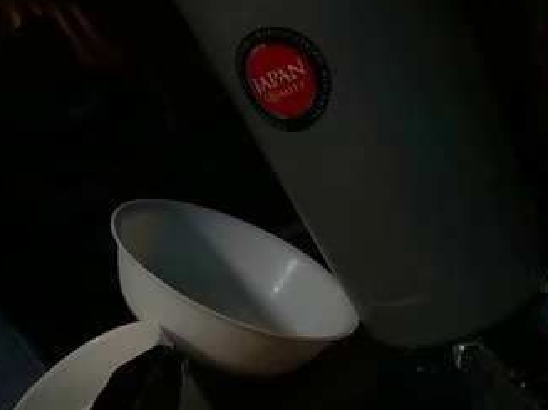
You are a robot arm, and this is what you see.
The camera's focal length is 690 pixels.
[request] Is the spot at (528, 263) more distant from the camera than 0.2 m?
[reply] Yep
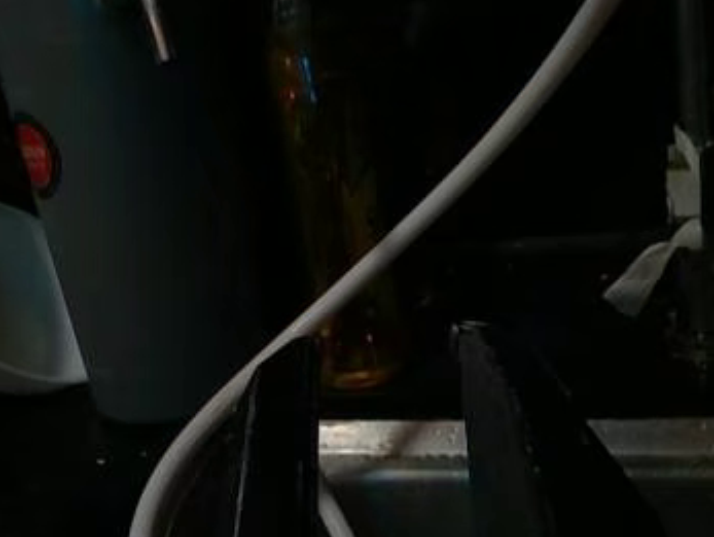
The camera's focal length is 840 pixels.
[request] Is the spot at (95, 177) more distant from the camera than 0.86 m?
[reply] Nope
